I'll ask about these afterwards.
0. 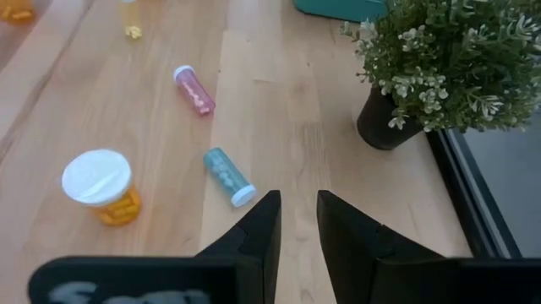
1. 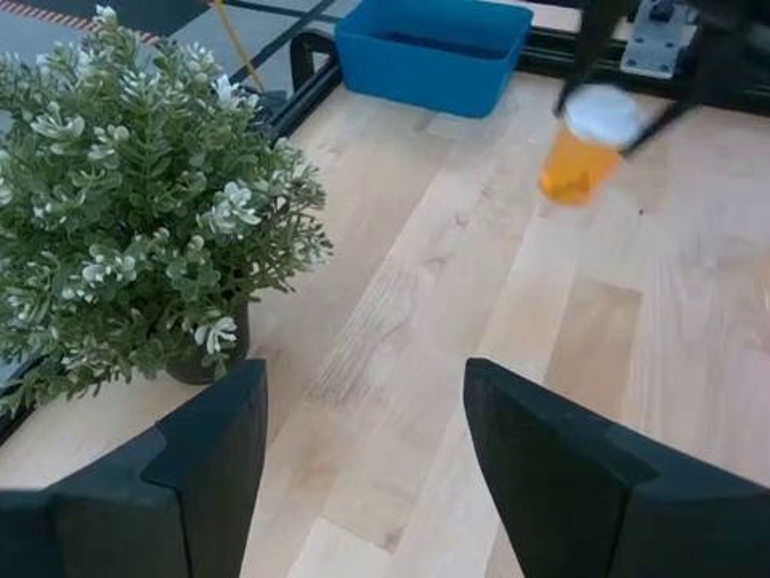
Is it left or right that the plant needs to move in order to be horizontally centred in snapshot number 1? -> Right.
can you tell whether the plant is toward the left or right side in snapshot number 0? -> Right.
